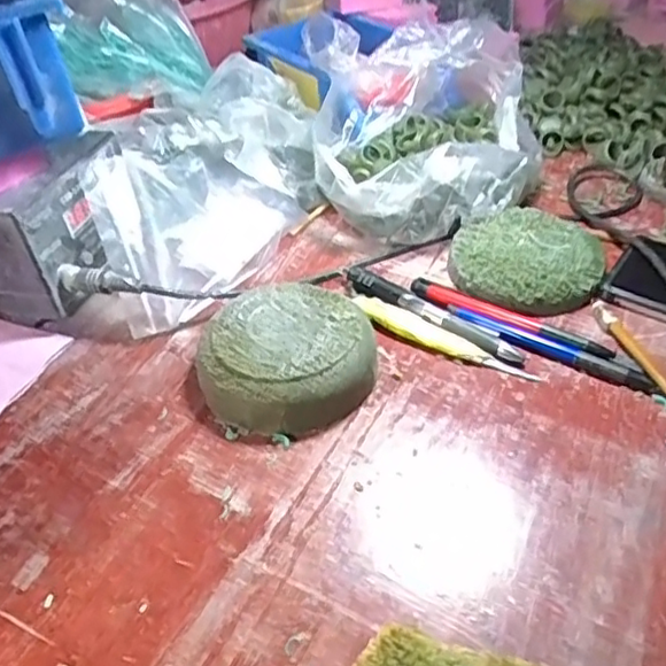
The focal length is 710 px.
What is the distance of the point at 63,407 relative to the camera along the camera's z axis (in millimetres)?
430

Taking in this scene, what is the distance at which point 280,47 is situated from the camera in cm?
65.8

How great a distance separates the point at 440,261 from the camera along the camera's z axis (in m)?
0.53

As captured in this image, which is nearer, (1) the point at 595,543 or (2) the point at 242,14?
(1) the point at 595,543

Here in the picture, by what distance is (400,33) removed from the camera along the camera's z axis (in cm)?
58.5

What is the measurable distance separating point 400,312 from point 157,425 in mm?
170

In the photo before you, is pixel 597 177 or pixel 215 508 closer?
pixel 215 508

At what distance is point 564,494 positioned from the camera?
0.36 m

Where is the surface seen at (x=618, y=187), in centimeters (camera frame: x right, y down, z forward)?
(24.0, -12.2, 59.0)

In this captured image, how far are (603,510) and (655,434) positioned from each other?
65mm

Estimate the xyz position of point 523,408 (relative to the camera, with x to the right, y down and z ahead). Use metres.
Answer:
(0.111, 0.044, 0.410)

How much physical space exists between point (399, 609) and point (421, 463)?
8.5cm

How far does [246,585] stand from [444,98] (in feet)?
1.61

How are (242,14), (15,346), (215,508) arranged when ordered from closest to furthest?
(215,508)
(15,346)
(242,14)

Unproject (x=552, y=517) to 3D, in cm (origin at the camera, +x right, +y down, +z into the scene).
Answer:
(11.2, 9.4, 35.3)

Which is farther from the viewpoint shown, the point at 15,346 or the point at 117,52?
the point at 117,52

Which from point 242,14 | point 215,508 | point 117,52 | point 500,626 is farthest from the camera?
point 242,14

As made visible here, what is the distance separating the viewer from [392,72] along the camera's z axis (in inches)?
23.29

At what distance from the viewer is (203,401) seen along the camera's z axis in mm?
426

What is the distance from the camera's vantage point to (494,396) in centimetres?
41.8

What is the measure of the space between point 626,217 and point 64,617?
481 mm

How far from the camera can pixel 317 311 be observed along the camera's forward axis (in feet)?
1.41

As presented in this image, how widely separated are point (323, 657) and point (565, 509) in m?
0.14
